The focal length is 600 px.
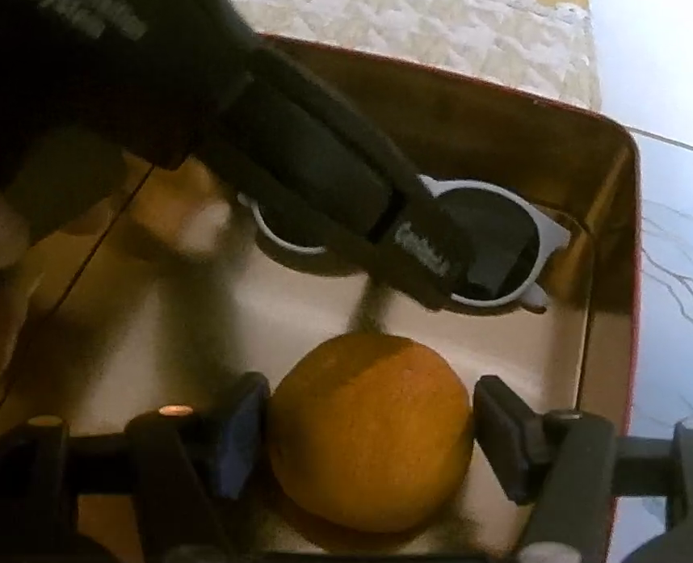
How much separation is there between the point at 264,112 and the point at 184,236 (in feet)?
0.495

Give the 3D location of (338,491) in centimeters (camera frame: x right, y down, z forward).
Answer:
(-0.2, 4.5, 12.3)

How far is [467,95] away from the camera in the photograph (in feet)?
0.658

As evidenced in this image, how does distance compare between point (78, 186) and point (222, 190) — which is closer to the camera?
point (78, 186)

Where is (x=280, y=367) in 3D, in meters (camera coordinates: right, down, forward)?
(-0.023, 0.029, 0.203)

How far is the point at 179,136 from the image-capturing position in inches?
3.38

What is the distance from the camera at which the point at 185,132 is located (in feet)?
0.281

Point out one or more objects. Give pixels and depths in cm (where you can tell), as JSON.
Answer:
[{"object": "tray", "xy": [610, 212]}, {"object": "sunglasses", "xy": [493, 245], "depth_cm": 20.7}, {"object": "orange", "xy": [375, 455], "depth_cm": 12.2}]

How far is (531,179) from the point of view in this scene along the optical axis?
21.8 cm

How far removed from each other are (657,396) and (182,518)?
0.190 metres

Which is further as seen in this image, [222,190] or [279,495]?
[222,190]

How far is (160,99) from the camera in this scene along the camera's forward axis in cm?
7.6

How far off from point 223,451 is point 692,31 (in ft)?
1.350

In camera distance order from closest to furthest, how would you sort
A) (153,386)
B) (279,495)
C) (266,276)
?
1. (279,495)
2. (153,386)
3. (266,276)

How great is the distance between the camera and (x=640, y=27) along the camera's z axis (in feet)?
1.110

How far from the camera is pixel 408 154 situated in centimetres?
22.8

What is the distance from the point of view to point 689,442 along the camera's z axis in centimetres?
8.1

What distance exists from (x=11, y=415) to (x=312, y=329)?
0.112 m
